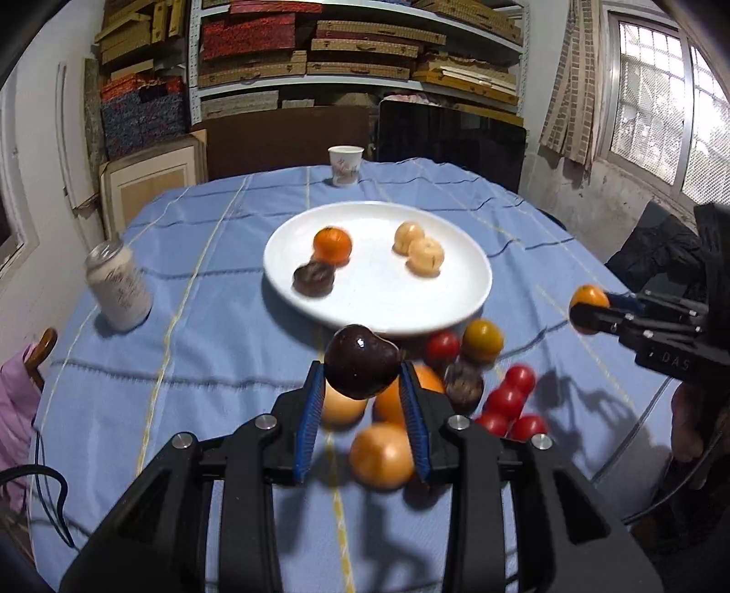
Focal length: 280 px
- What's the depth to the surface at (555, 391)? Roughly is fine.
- 208 mm
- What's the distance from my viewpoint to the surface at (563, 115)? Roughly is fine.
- 1001 mm
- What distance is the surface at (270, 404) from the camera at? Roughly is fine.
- 196 mm
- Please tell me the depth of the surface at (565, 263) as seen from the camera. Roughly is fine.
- 382 mm
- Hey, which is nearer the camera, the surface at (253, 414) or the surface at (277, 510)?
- the surface at (277, 510)
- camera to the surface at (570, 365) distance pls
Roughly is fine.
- 232 mm
